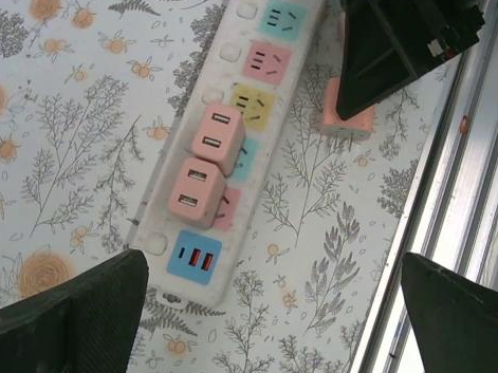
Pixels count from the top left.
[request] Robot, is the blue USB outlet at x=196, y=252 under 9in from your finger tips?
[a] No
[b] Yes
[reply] [b]
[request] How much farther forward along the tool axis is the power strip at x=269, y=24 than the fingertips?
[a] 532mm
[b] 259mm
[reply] [b]
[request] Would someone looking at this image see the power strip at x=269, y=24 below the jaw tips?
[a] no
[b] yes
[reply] [a]
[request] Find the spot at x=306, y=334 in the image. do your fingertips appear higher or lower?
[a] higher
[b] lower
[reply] [a]
